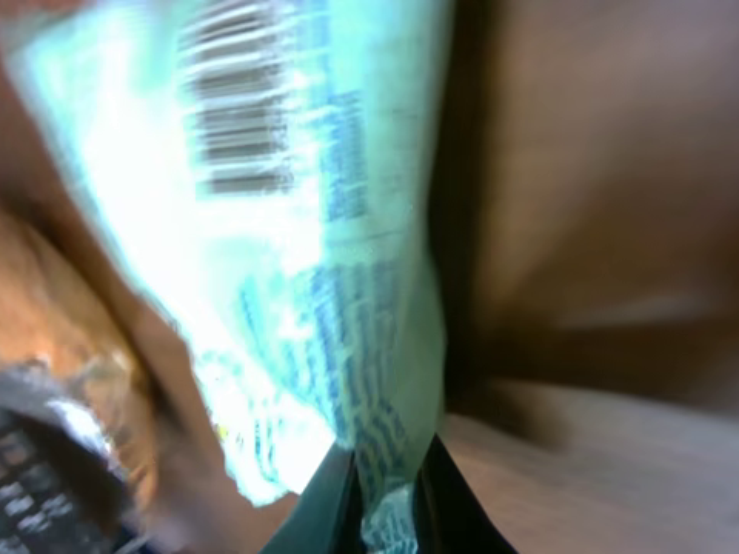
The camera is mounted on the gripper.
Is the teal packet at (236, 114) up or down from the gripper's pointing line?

Up

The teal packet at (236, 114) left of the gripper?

Yes

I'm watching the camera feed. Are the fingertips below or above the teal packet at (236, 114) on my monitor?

Below

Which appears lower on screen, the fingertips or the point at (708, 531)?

The point at (708, 531)

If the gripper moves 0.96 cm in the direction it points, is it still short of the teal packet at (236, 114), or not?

Yes

